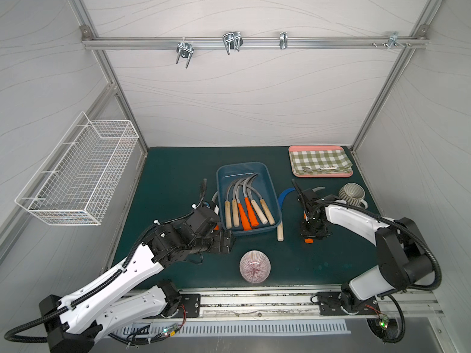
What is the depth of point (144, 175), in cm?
112.0
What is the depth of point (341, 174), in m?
1.12
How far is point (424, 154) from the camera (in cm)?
81.0
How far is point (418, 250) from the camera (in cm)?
46.5
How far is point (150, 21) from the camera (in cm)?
78.7
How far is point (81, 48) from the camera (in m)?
0.78
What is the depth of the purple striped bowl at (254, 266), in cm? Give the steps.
Edges: (243, 277), (266, 255)
Actual span ≈ 11.3 cm
Span in the image = √((266 - 243)² + (277 - 255)²) = 32 px
Focal length ≈ 220 px
Depth = focal length × actual span / span in the image = 220 × 11.3 / 32 = 77.7 cm
